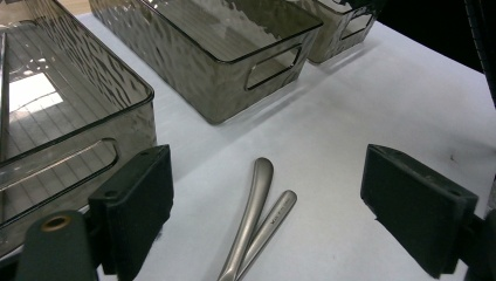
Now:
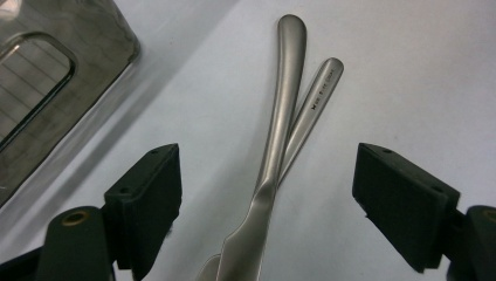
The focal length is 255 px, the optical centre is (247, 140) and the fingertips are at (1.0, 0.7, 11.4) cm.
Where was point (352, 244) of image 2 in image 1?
out of view
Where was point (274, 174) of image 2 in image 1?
[235, 268]
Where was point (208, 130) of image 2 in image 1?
[191, 226]
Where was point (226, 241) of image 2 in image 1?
out of view
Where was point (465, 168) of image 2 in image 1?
out of view
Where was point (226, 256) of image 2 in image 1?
out of view
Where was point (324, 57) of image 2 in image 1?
[284, 189]
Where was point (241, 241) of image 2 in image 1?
out of view
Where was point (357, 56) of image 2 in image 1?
[307, 192]
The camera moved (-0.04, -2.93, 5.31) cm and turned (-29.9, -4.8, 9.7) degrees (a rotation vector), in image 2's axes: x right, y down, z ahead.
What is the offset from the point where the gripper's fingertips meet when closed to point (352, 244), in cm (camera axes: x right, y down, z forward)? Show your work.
In image 1: out of view, so can't triangulate
Depth by eye ≈ 14.2 cm
Right of the camera = (x − centre x) × depth ÷ focal length = (352 − 247) × 14.2 ÷ 255 = 5.8 cm
Down from the camera = (y − centre y) × depth ÷ focal length = (244 − 140) × 14.2 ÷ 255 = 5.8 cm
From the fingertips = (right, down, depth) − fingertips = (5.8, 5.8, 14.2) − (1.0, 0.7, 11.4) = (4.8, 5.1, 2.8) cm
Would closing now pinch that exact spot? no
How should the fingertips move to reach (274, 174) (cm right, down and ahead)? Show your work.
In image 1: (235, 268)
Lens distortion: small
Without the rotation = (235, 268) rotated by (29.9, 4.8, -9.7) degrees = (266, 125)
Parallax in y = 125 − 174 = -49 px
Pixels from centre = 125 − 140 = -15 px
Depth = (focal length × move down − pixels from centre × move ahead) ÷ parallax = (255 × (-2.93) − (-15) × 5.31) ÷ (-49) = (-747.15 − (-79.65)) ÷ (-49) = -667.5 ÷ (-49) = 13.6 cm
Right of the camera = (x − centre x) × depth ÷ focal length = (274 − 247) × 13.6 ÷ 255 = 1.4 cm
Down from the camera = (y − centre y) × depth ÷ focal length = (174 − 140) × 13.6 ÷ 255 = 1.8 cm
From the fingertips = (right, down, depth) − fingertips = (1.4, 1.8, 13.6) − (1.0, 0.7, 11.4) = (0.4, 1.1, 2.2) cm
Would closing now pinch that exact spot? no
